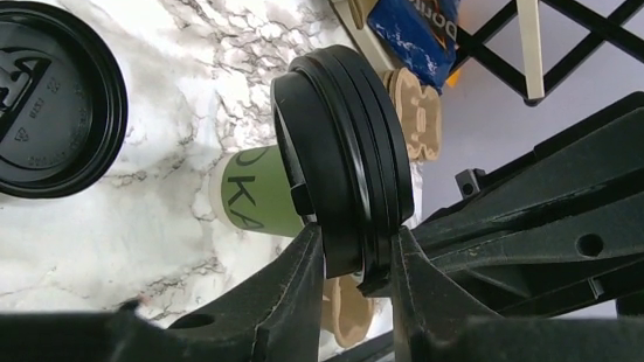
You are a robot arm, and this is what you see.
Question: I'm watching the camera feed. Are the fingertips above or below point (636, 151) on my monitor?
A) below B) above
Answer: A

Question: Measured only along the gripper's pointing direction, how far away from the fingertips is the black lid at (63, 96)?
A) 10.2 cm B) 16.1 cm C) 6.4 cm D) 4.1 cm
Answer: A

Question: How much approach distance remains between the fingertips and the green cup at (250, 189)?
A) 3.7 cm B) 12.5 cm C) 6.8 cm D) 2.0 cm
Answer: B

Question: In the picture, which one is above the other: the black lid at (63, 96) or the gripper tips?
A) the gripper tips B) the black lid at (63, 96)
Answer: B

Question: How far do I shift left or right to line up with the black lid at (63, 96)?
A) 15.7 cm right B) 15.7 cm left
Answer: B

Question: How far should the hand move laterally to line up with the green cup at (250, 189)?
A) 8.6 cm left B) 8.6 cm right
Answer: A

